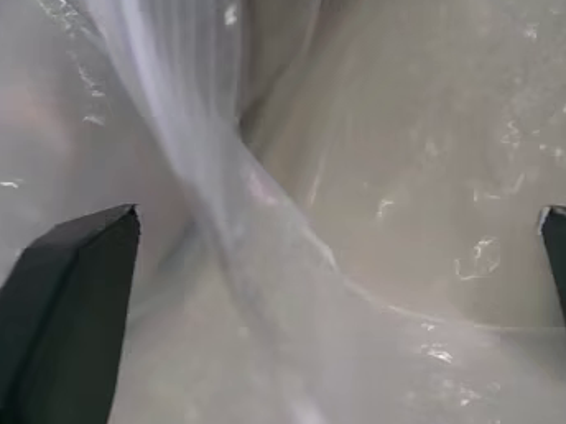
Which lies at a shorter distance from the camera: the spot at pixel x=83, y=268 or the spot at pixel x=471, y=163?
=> spot at pixel x=83, y=268
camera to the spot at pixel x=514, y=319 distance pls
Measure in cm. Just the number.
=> 11.1
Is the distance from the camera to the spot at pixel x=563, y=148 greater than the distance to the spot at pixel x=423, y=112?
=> no
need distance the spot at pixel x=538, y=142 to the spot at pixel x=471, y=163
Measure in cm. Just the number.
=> 1.4
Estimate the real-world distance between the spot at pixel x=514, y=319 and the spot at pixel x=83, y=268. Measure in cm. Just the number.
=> 7.2
